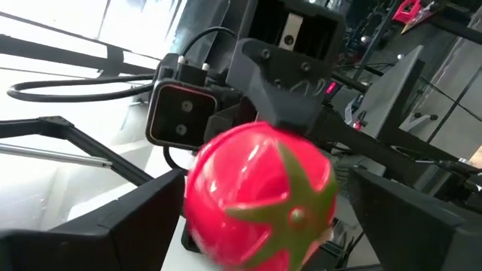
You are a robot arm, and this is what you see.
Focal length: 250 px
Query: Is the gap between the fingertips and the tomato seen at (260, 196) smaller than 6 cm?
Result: Yes
